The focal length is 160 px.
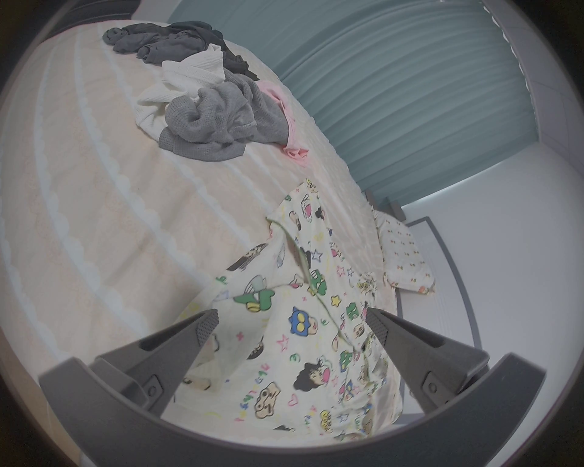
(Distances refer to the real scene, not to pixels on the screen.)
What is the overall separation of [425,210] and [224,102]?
1.728 m

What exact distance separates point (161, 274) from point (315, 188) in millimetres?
364

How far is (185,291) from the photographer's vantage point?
0.131 meters

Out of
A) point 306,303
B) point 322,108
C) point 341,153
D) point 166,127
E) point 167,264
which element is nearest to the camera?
point 167,264

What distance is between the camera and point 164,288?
117 millimetres

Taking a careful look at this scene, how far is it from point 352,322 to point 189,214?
0.403 metres

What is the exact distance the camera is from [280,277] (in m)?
0.228

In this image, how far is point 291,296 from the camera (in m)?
0.225

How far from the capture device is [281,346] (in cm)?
18.0

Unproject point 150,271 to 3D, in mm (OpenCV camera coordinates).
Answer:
(-128, 35, 112)

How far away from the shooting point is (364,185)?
148.1 centimetres

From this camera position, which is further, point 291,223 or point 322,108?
point 322,108

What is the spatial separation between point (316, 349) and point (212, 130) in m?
0.365

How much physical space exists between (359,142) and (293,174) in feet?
4.014

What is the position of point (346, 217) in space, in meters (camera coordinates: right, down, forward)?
(0.202, -0.058, 0.553)

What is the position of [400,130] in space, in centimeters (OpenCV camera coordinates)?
(93.3, -87.5, 102.5)

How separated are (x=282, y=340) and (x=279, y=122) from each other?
15.98 inches

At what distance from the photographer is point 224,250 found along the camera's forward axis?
0.181 meters

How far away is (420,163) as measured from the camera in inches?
45.13

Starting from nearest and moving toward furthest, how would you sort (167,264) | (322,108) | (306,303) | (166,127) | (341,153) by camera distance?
(167,264) → (166,127) → (306,303) → (322,108) → (341,153)

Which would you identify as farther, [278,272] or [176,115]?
[278,272]

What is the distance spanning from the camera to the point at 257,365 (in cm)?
14.4

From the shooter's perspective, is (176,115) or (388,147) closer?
(176,115)
